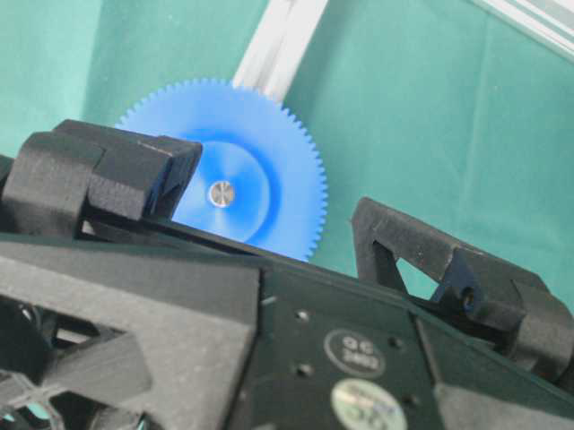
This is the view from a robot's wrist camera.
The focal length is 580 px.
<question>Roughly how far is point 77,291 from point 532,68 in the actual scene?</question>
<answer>32.0 centimetres</answer>
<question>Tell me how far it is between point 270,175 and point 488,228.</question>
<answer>13.2 centimetres</answer>
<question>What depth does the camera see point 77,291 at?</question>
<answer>9.0 centimetres</answer>
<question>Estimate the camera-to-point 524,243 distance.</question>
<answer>34.0 centimetres</answer>
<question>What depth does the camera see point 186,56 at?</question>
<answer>31.8 centimetres</answer>
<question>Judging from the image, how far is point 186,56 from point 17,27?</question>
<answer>8.9 centimetres</answer>
